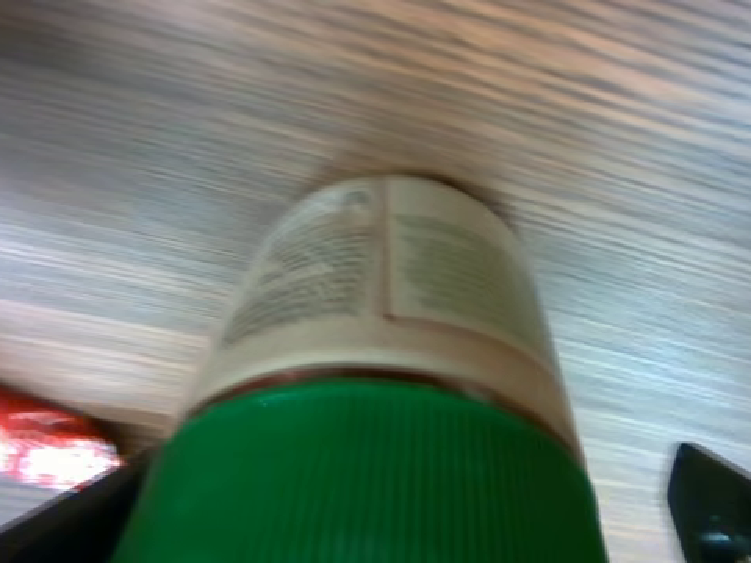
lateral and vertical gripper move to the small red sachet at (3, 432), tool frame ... 12.6 cm left, 3.2 cm down
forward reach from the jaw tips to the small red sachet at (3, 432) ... 4.4 cm
